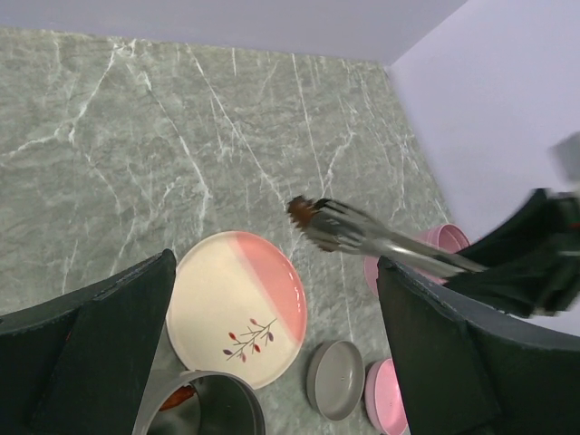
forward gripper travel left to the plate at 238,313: 12 centimetres
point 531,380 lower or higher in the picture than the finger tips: lower
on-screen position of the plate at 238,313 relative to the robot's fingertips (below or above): below
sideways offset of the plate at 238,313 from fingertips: 6 centimetres to the left
